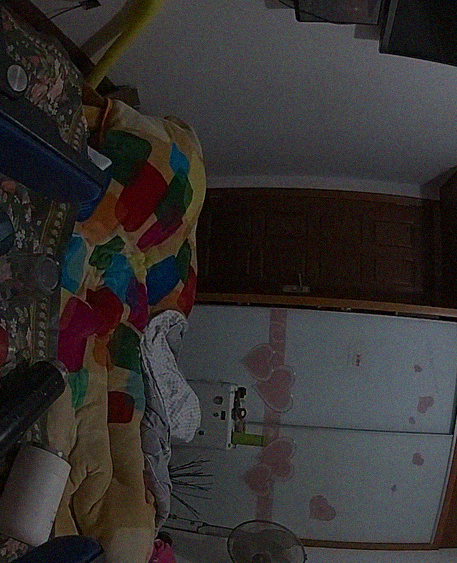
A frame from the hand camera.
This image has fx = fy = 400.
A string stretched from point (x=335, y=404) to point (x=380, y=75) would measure 1.8m.
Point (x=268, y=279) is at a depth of 2.9m.
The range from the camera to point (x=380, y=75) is 1.5m.
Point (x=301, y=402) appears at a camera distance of 2.2m.
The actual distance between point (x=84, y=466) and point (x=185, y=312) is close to 0.7m.
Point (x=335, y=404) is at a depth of 2.2m.
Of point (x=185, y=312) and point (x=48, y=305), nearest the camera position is point (x=48, y=305).
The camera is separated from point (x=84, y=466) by 0.8m.
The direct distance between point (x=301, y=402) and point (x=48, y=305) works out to 1.8m.
